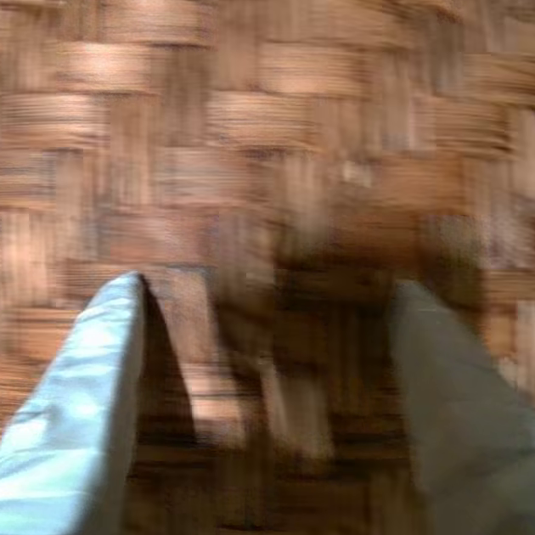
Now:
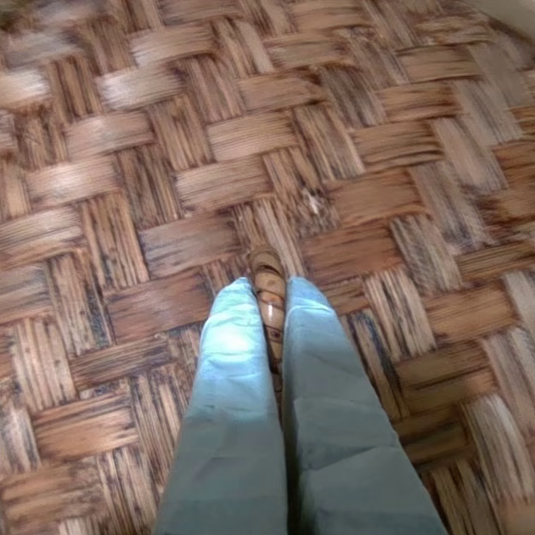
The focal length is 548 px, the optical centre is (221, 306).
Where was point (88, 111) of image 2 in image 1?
out of view
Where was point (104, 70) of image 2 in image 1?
out of view
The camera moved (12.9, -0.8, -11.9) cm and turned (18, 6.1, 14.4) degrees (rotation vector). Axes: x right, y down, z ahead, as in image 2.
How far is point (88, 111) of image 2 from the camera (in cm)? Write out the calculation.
In image 1: out of view, so can't triangulate
Depth by eye ≈ 17.5 cm
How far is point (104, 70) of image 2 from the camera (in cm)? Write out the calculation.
In image 1: out of view, so can't triangulate
Depth by eye ≈ 17.8 cm
